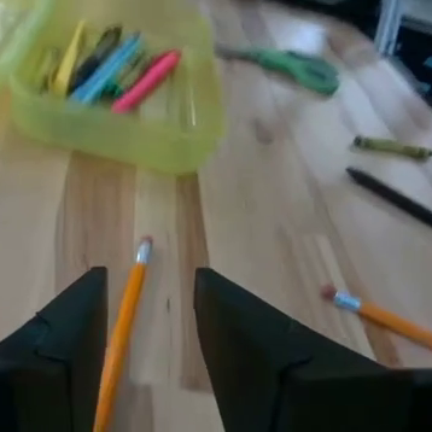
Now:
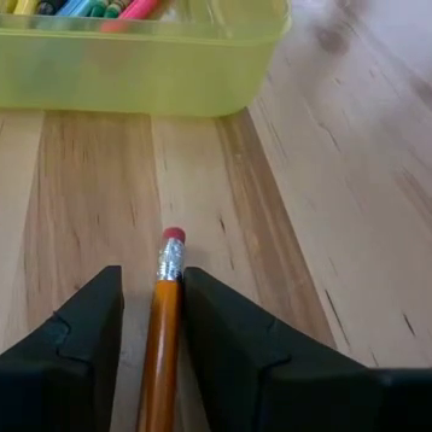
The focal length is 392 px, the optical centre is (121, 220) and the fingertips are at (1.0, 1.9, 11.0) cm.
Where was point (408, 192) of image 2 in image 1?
[279, 240]
